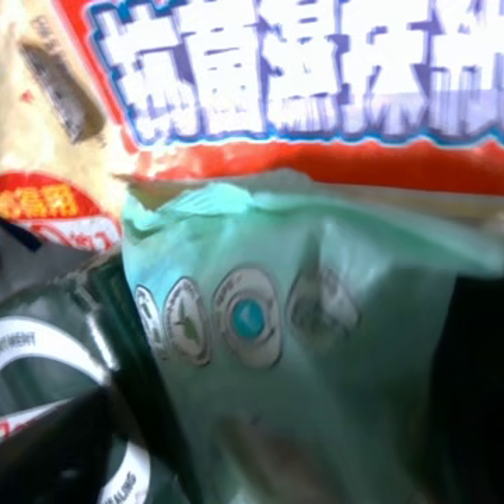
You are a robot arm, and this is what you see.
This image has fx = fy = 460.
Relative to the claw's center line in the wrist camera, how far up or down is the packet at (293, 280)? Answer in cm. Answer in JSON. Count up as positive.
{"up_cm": 4.1}
